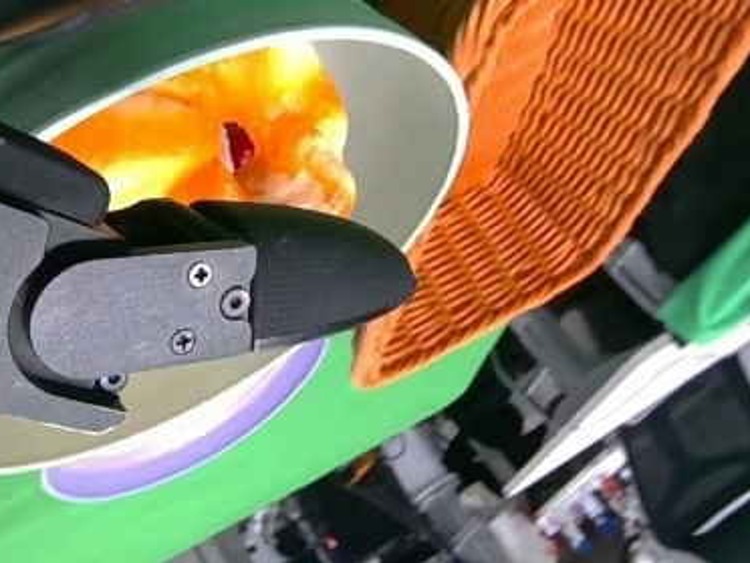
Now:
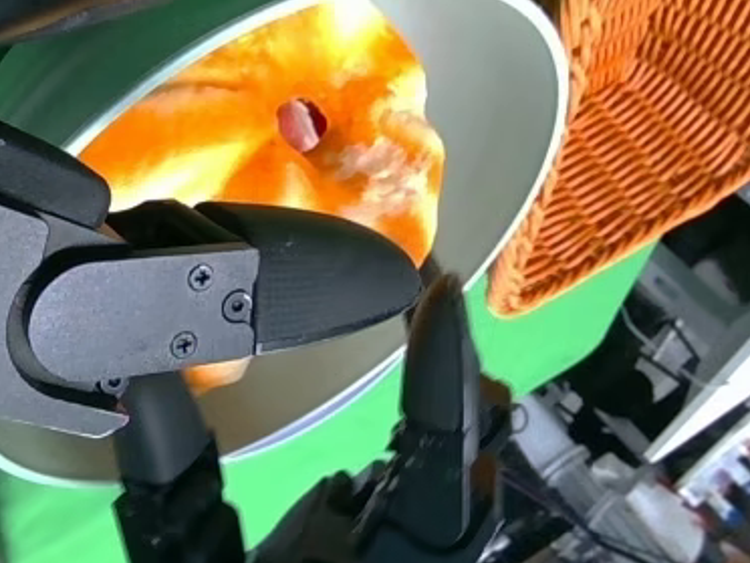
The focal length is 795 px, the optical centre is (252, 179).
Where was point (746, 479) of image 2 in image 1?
[597, 511]
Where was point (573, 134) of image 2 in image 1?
[438, 229]
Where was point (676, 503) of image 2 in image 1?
[533, 532]
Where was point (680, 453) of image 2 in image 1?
[541, 484]
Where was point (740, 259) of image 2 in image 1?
[602, 310]
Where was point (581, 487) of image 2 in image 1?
[449, 513]
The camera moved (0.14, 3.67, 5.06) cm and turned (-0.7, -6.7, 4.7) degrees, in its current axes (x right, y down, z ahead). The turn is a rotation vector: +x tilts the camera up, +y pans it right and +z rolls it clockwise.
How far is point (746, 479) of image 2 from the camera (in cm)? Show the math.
Match in image 1: (597, 511)
Lens distortion: too large to triangulate
Depth by eye ≈ 247.1 cm
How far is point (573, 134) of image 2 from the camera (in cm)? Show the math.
Match in image 1: (438, 229)
Lens distortion: small
With the camera's turn undone = (438, 229) rotated by (0.7, 6.7, -4.7) degrees = (542, 201)
Shift in y = 201 - 134 = 67 px
Pixels from centre = 201 - 179 = 22 px
Depth = (focal length * move down - pixels from centre * move ahead) / shift = (795 * 3.67 - 22 * 5.06) / 67 = (2917.65 - 111.32) / 67 = 2806.33 / 67 = 41.9 cm
